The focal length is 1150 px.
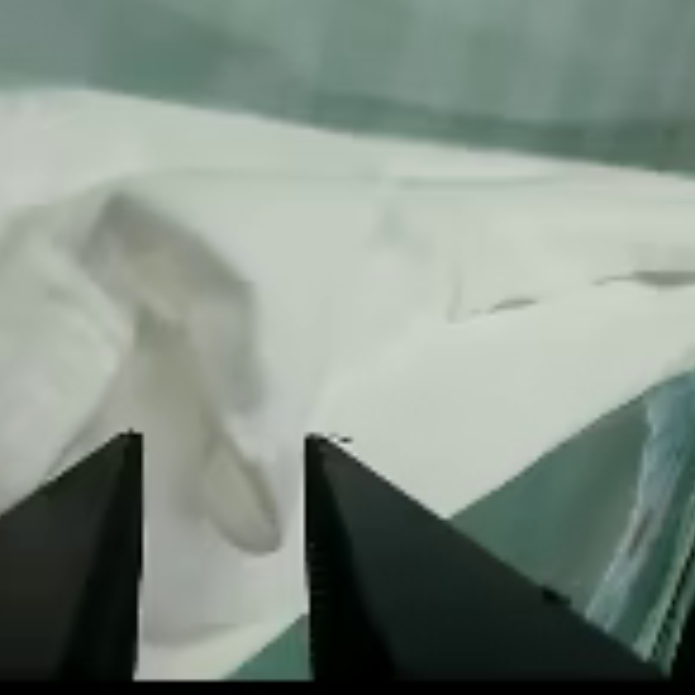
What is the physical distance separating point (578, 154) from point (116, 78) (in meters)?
0.277

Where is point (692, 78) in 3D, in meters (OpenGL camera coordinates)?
(0.165, 0.129, -0.560)

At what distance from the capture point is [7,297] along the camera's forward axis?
0.215 m

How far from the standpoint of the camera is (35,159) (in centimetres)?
21.5

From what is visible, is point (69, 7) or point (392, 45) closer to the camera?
point (69, 7)

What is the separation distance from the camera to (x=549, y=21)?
0.399m

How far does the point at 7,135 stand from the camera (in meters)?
0.207

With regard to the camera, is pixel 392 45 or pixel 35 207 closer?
pixel 35 207

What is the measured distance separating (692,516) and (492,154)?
2.226 feet

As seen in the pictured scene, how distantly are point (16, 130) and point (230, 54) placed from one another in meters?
0.066

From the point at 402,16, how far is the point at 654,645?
0.848m

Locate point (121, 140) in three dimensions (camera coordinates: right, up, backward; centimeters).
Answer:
(-4.7, 4.3, -23.4)

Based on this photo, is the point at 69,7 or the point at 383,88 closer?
the point at 69,7

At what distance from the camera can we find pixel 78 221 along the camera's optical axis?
0.767 ft

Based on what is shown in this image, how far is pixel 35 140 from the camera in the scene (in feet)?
0.701

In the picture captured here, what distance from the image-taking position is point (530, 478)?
22.21 inches

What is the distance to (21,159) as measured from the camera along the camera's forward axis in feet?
0.694

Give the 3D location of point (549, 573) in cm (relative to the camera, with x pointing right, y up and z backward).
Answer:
(11.2, -12.6, -65.7)

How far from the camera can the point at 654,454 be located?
2.566 feet

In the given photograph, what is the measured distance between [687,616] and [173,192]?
925mm

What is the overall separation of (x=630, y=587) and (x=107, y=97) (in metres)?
0.729
